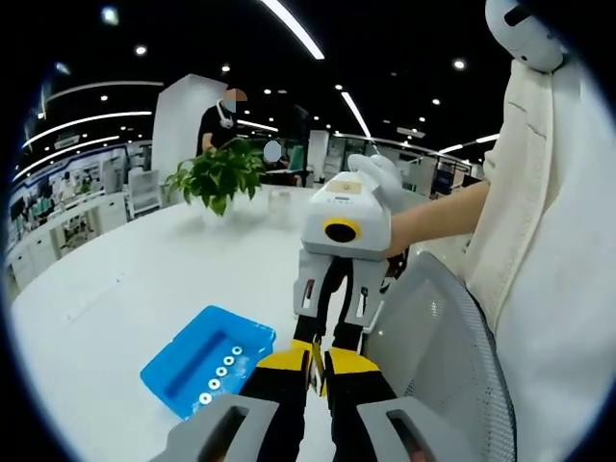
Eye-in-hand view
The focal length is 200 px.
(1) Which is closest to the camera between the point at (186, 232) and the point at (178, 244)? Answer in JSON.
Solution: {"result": "point at (178, 244)"}
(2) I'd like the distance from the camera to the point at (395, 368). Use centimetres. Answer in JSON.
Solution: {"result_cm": 25.5}
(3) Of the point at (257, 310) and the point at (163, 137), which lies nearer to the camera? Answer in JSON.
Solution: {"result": "point at (257, 310)"}
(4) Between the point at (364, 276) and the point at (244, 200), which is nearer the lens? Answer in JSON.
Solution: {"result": "point at (364, 276)"}
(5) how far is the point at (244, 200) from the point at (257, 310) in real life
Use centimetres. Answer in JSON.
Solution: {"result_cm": 94.4}
